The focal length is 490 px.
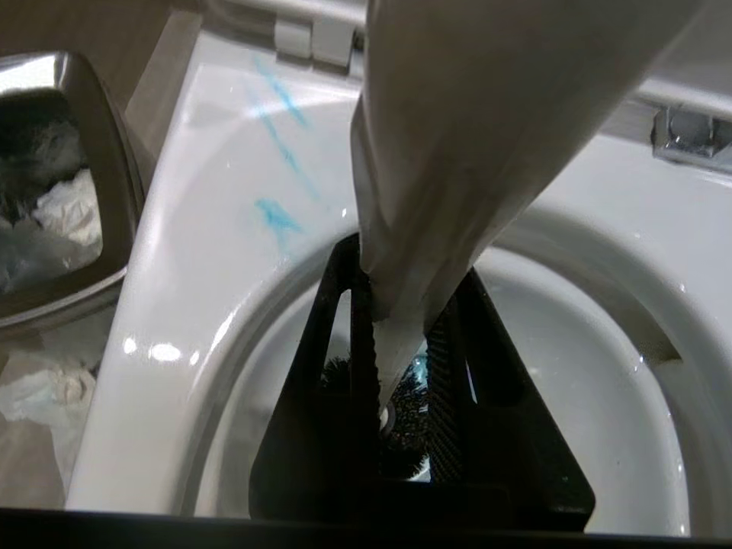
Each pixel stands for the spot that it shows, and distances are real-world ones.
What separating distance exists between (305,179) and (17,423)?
55.3cm

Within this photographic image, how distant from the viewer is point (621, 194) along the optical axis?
265 mm

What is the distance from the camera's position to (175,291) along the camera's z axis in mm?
232

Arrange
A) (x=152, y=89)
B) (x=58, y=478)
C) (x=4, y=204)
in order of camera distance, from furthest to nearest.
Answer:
(x=152, y=89) → (x=58, y=478) → (x=4, y=204)

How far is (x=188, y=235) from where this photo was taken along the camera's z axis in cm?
23.8

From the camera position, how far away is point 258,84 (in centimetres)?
26.0

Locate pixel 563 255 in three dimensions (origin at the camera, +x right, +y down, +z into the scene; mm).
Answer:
(117, -12, 294)

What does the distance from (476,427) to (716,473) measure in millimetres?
276

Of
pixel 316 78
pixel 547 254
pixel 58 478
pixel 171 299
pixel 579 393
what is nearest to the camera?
pixel 171 299

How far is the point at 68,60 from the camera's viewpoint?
0.394m

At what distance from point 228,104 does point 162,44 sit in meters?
0.583

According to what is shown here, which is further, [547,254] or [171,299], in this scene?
[547,254]

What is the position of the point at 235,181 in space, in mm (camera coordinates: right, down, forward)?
(-67, -47, 247)

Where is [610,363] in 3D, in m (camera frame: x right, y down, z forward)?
(0.159, 0.058, 0.324)

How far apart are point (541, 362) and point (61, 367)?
55.1 centimetres

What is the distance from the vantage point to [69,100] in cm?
39.3

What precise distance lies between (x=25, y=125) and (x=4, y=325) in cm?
19.7

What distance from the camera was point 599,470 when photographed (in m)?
0.330

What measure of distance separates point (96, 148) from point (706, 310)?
42.9cm

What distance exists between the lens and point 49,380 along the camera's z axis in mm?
581

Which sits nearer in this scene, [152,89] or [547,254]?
[547,254]

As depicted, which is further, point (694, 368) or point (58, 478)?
point (58, 478)

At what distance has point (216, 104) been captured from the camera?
0.839 feet
